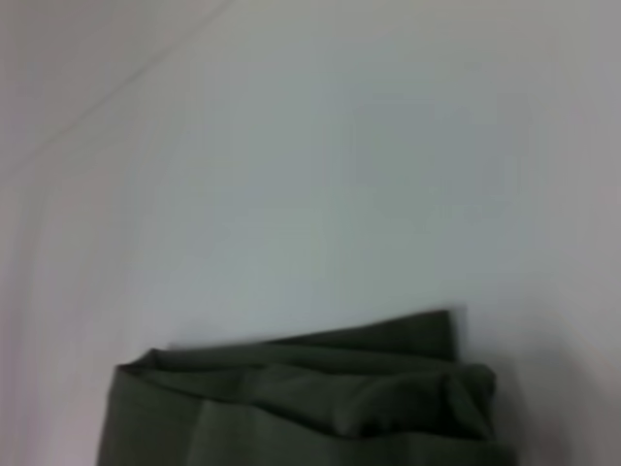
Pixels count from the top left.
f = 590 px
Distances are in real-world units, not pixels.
The spot at pixel (99, 42) lies at a distance from the spot at pixel (403, 162) of about 38 cm.
The picture puts the spot at pixel (99, 42) at a depth of 54 cm.
Measured in 3D, the distance from the spot at pixel (43, 98) to the spot at pixel (206, 182) is 32 cm.
